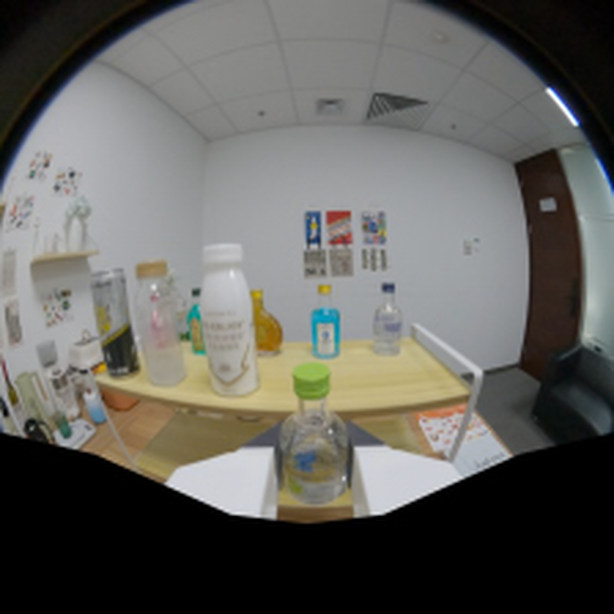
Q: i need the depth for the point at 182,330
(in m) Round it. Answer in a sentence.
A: From where the picture was taken, the point at 182,330 is about 1.52 meters away.
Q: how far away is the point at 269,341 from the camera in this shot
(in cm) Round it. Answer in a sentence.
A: Relative to the camera, the point at 269,341 sits at a depth of 33 centimeters.
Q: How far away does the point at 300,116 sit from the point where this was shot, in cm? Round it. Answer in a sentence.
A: The z-distance from the camera to the point at 300,116 is 161 centimeters.
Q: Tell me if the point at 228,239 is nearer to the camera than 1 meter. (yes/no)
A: No
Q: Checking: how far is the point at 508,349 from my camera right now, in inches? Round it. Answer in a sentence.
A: The point at 508,349 appears at a camera distance of 79 inches.
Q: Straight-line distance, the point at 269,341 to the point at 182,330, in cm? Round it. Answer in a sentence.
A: The straight-line distance between the point at 269,341 and the point at 182,330 is 145 centimeters.
